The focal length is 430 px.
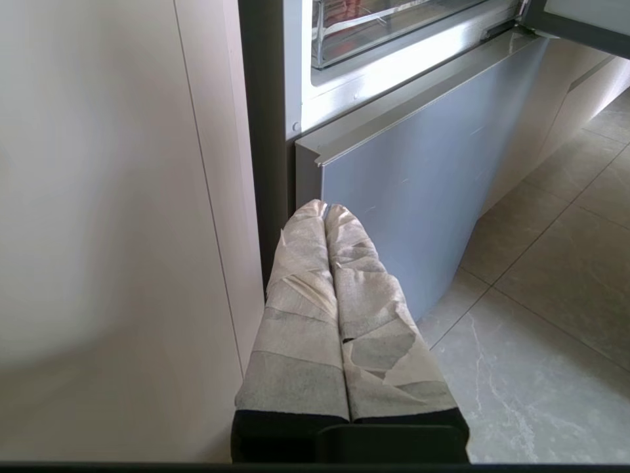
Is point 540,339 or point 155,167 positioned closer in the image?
point 155,167

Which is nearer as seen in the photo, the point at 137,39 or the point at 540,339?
the point at 137,39

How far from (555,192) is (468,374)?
0.928 metres

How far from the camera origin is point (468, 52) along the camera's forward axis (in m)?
0.728

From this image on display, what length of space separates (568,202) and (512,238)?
33.6 centimetres

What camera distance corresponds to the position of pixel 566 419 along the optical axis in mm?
1104

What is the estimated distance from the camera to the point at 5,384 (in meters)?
0.407

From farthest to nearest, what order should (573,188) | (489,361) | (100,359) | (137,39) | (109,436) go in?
(573,188)
(489,361)
(109,436)
(100,359)
(137,39)

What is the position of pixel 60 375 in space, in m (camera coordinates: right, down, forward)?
(-0.285, 0.155, 0.455)

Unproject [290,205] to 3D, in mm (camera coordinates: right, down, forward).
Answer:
(-34, -42, 574)

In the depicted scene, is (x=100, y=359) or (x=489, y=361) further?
(x=489, y=361)

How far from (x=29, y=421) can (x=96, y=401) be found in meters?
0.079

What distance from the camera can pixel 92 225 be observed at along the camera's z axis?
389mm

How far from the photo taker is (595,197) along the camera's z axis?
5.612ft

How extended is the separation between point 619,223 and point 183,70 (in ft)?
5.697

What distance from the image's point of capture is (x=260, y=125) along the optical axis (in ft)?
1.678

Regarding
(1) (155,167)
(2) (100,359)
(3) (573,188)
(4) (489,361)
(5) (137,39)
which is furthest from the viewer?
(3) (573,188)

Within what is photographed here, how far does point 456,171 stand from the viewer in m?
0.816

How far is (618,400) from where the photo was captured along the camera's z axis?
3.761 ft

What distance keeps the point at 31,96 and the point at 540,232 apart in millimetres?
1620

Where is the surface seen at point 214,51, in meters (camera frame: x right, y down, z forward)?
(-0.094, -0.172, 0.394)

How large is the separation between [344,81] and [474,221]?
27.01 inches

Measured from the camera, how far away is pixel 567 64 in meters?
1.267
